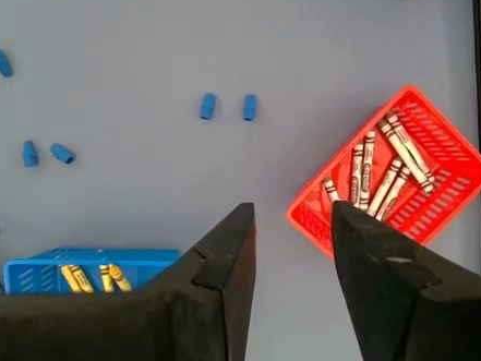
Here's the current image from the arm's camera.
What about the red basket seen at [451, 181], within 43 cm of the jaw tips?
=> Yes.
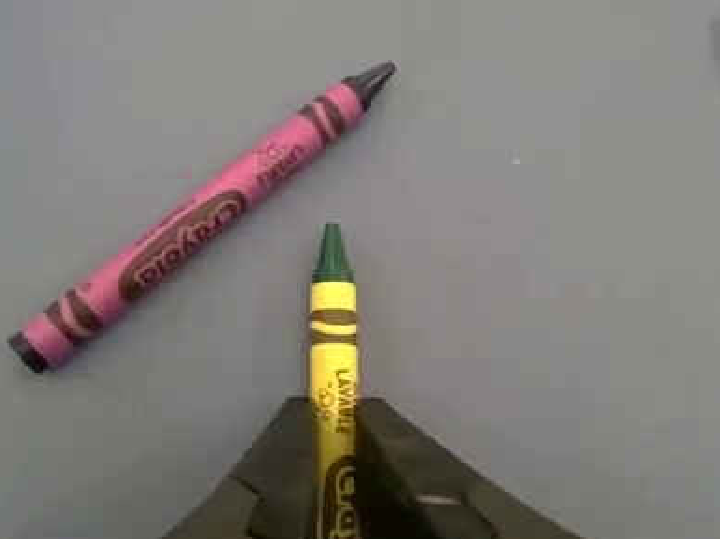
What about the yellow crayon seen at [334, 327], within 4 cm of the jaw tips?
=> Yes.
